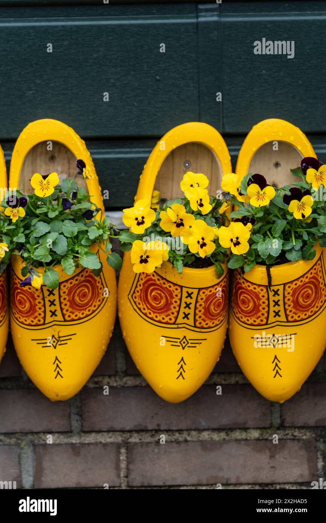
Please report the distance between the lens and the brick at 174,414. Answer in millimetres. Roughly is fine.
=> Roughly 1029 millimetres.
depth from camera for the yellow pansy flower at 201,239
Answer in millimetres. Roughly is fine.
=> Roughly 896 millimetres.
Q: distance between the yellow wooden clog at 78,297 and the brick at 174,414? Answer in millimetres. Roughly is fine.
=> Roughly 190 millimetres.
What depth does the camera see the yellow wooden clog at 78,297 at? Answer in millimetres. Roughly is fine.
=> Roughly 935 millimetres.
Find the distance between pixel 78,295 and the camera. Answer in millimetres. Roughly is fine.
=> Roughly 935 millimetres.
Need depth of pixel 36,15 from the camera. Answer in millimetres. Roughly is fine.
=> Roughly 1001 millimetres.
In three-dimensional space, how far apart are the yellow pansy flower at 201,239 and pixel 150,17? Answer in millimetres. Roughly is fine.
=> Roughly 271 millimetres.
